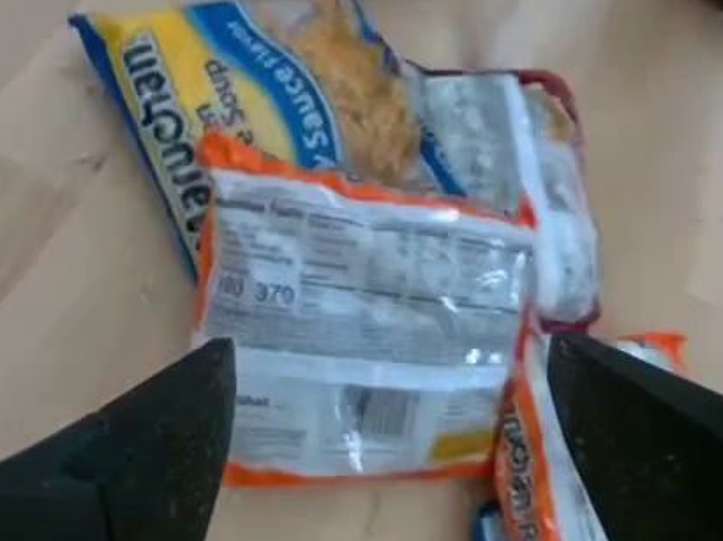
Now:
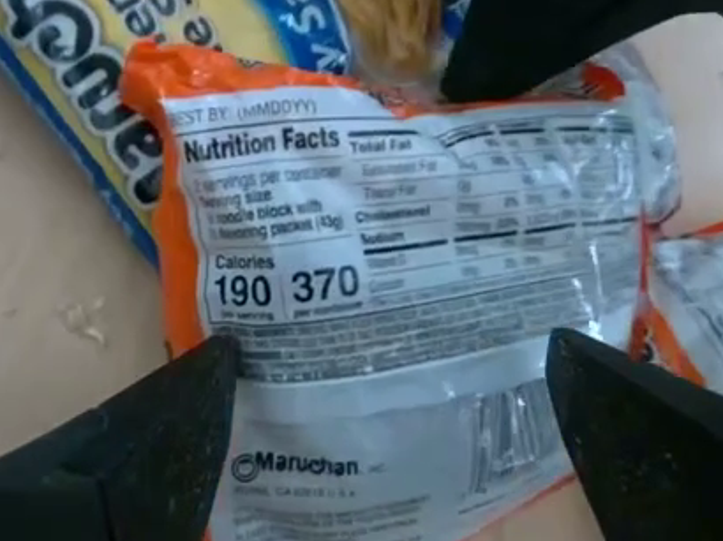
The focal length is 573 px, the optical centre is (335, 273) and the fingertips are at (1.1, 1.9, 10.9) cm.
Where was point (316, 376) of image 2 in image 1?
[254, 346]
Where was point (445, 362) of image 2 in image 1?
[332, 359]
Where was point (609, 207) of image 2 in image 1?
[480, 296]
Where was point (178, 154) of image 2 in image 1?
[213, 204]
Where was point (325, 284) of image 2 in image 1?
[273, 294]
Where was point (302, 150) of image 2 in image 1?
[279, 217]
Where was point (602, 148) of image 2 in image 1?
[490, 258]
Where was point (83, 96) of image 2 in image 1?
[170, 165]
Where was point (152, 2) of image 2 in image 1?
[221, 118]
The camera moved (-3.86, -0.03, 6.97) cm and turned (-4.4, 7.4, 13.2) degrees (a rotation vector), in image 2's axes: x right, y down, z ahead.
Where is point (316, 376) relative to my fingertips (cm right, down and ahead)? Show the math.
Same point in image 1: (254, 346)
Lens distortion: small
With the camera's turn undone = (254, 346) rotated by (4.4, -7.4, -13.2) degrees = (193, 329)
Parallax in x = 193 - 316 = -123 px
Pixels from centre = 193 - 335 = -142 px
Depth = (focal length × move right - pixels from centre × move ahead) / parallax = (573 × (-3.86) - (-142) × 6.97) / (-123) = (-2211.78 - (-989.74)) / (-123) = -1222.04 / (-123) = 9.9 cm
Right of the camera = (x - centre x) × depth / focal length = (316 - 335) × 9.9 / 573 = -0.3 cm
Down from the camera = (y - centre y) × depth / focal length = (376 - 273) × 9.9 / 573 = 1.8 cm
Offset = (right, down, depth) - fingertips = (-0.3, 1.8, 9.9) - (1.1, 1.9, 10.9) = (-1.4, -0.1, -1.0) cm
If I closed now, would that point be between the fingertips? yes
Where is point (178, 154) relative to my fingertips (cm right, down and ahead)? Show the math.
Same point in image 1: (213, 204)
Lens distortion: small
With the camera's turn undone = (213, 204) rotated by (4.4, -7.4, -13.2) degrees = (113, 196)
Parallax in x = 113 - 178 = -65 px
Pixels from centre = 113 - 335 = -222 px
Depth = (focal length × move right - pixels from centre × move ahead) / parallax = (573 × (-3.86) - (-222) × 6.97) / (-65) = (-2211.78 - (-1547.34)) / (-65) = -664.44 / (-65) = 10.2 cm
Right of the camera = (x - centre x) × depth / focal length = (178 - 335) × 10.2 / 573 = -2.8 cm
Down from the camera = (y - centre y) × depth / focal length = (154 - 273) × 10.2 / 573 = -2.1 cm
Offset = (right, down, depth) - fingertips = (-2.8, -2.1, 10.2) - (1.1, 1.9, 10.9) = (-3.9, -4.0, -0.7) cm
If I closed now, would that point be between the fingertips? no
